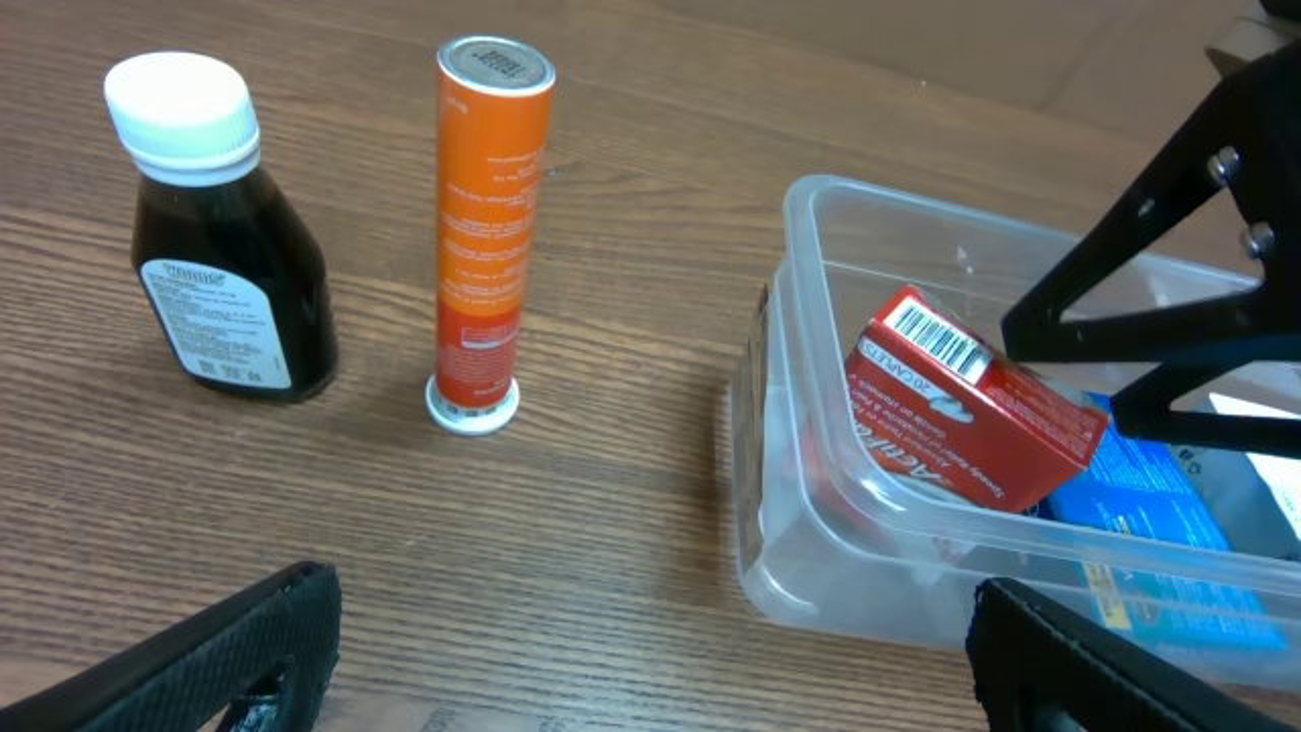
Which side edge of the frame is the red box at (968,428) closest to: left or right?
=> right
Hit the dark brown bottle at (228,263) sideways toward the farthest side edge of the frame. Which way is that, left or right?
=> right
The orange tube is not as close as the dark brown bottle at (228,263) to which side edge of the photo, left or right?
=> left
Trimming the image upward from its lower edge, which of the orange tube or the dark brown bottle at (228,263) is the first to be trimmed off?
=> the dark brown bottle
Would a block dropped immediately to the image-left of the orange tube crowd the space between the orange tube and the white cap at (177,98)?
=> yes
